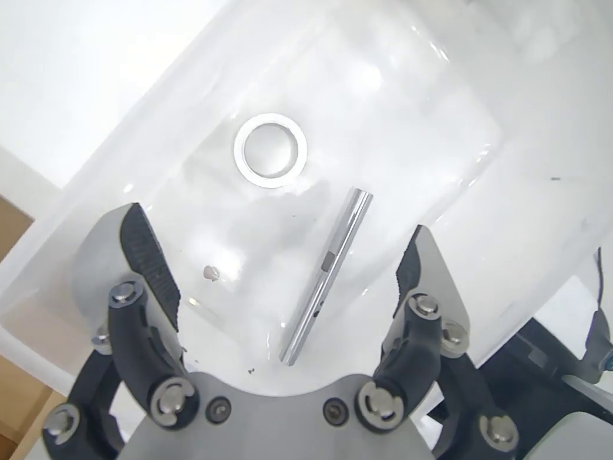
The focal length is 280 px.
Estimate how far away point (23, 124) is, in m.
0.187
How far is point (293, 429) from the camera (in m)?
0.054
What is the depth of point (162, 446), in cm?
5.2
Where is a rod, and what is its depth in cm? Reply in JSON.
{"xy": [326, 273], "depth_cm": 22.3}
